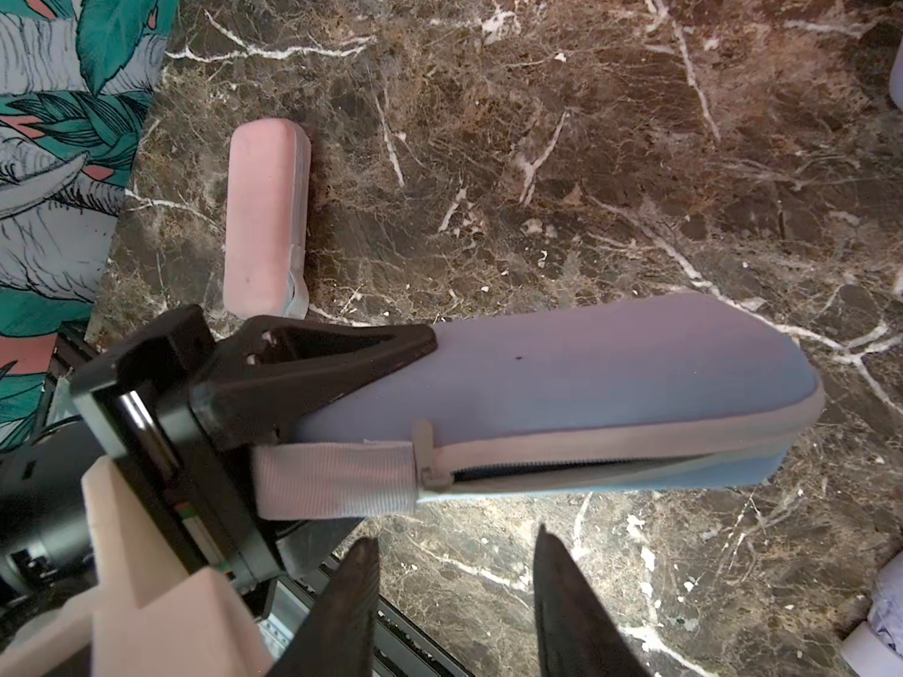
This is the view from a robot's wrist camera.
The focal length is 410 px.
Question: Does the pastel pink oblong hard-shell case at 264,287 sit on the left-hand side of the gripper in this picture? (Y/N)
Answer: Y

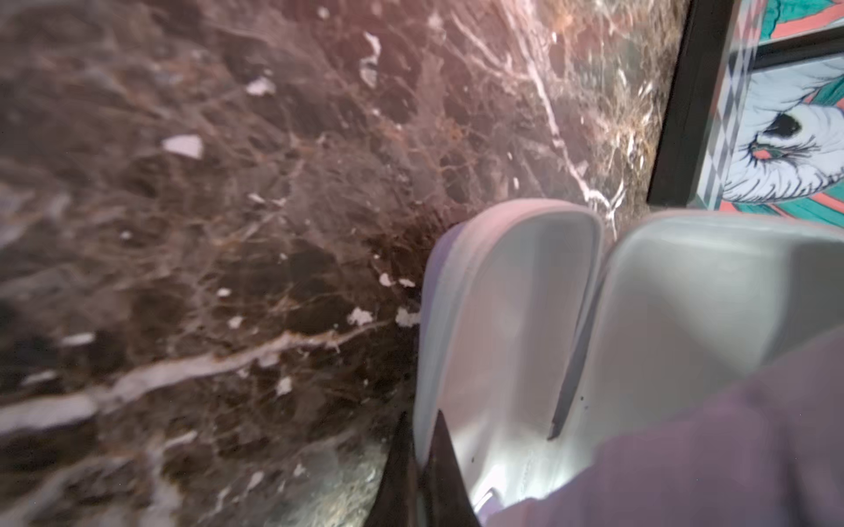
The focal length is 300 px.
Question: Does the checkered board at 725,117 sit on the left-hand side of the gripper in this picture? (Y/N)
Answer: N

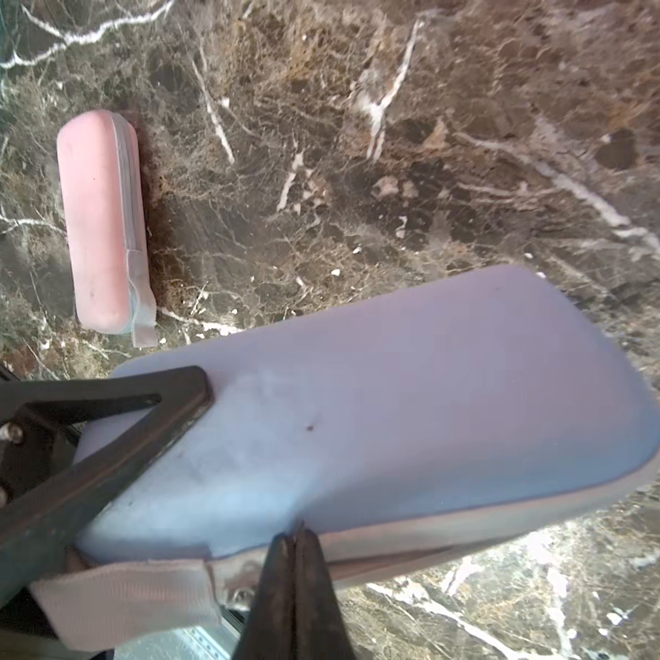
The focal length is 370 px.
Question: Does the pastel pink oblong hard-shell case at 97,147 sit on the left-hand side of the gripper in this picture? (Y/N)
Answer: Y

